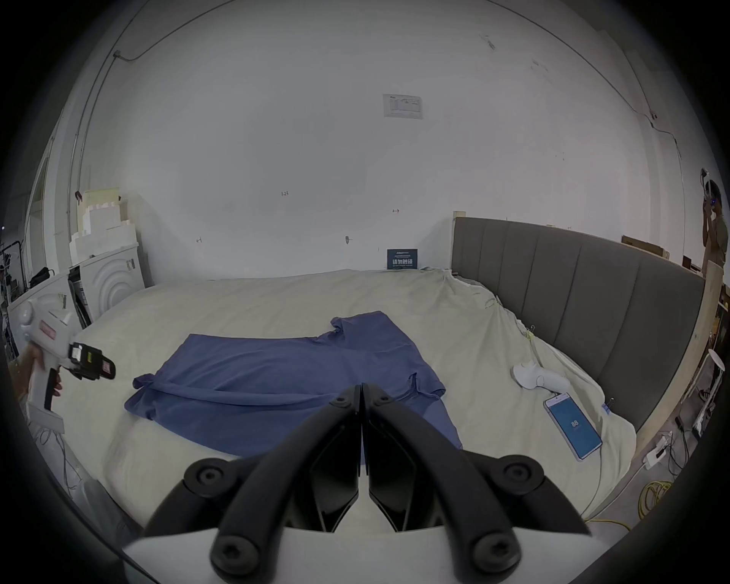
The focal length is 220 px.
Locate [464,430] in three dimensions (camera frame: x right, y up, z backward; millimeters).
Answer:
(158, -222, -278)

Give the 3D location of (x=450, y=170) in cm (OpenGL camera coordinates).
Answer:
(48.6, 69.1, -104.5)

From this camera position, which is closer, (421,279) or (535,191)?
(421,279)

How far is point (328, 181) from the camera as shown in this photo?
1.052 meters

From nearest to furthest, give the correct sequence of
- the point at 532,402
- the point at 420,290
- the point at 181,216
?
the point at 532,402
the point at 420,290
the point at 181,216

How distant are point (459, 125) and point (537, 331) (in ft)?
3.905

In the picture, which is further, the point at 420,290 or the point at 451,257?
the point at 451,257

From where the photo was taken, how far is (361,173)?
1.045 meters

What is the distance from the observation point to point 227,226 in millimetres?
1096

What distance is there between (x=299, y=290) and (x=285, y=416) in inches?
25.37

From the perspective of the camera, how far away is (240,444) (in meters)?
0.250

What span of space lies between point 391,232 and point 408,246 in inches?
5.06

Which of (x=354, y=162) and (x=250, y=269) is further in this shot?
(x=250, y=269)

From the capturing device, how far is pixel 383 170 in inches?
41.03

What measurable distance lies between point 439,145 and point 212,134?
137.4cm

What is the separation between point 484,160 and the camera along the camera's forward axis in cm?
101.7

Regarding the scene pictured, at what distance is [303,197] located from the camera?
107.4 cm

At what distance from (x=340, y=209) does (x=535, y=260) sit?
94.5 centimetres

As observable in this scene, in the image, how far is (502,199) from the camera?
1.101 m

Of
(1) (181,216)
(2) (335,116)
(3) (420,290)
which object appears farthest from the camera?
(1) (181,216)

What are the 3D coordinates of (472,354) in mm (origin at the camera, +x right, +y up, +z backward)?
(243, -141, -439)

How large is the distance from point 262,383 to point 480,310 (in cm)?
63.6

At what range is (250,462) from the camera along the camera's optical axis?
4.9cm
